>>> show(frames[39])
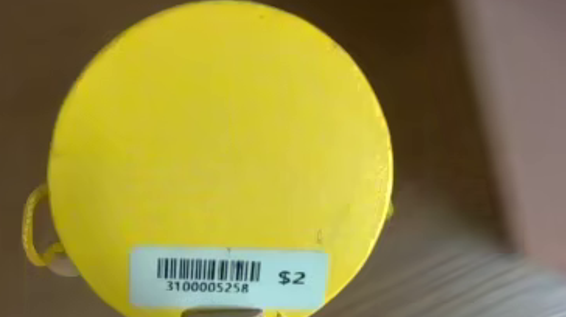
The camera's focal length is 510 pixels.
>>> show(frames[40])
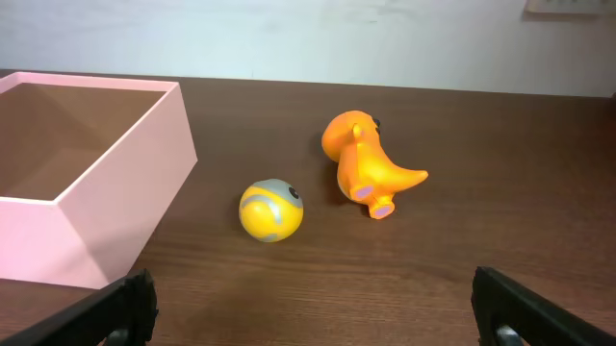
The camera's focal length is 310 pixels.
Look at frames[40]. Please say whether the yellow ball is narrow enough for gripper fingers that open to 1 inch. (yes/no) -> No
